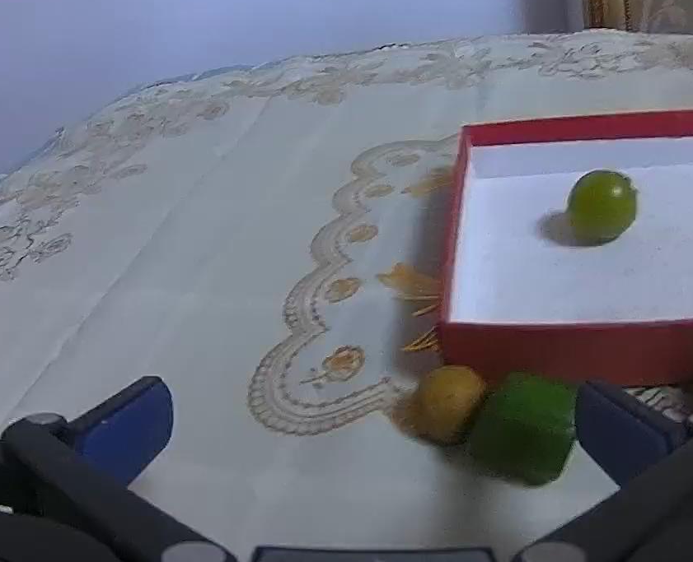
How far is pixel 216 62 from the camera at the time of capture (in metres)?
0.98

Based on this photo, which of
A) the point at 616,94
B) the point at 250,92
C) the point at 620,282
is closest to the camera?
the point at 620,282

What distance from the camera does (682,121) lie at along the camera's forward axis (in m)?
0.32

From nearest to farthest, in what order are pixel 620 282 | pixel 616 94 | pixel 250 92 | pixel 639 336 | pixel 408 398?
pixel 639 336
pixel 408 398
pixel 620 282
pixel 616 94
pixel 250 92

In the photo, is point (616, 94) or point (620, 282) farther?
point (616, 94)

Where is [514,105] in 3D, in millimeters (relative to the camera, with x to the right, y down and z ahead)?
(134, -139, 462)

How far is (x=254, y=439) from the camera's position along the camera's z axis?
22.4cm

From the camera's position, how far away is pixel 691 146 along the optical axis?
32.0 cm

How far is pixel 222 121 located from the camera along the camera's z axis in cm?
56.7

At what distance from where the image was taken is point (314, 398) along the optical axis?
23.6 centimetres

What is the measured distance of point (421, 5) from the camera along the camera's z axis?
0.92m

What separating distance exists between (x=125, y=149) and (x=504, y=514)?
508mm

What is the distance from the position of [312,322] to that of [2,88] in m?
1.06

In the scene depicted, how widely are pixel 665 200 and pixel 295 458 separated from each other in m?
0.23

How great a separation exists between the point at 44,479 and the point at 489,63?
58.8 cm

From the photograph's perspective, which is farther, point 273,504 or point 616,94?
point 616,94

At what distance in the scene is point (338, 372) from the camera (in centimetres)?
24.6

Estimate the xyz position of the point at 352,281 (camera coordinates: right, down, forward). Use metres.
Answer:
(0.003, 0.000, 0.299)

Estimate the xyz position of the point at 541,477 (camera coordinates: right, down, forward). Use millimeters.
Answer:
(60, 63, 179)

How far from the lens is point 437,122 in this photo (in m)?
0.46

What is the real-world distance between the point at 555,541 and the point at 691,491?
0.02m

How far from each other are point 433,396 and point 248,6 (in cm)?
89.8

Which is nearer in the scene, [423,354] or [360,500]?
[360,500]
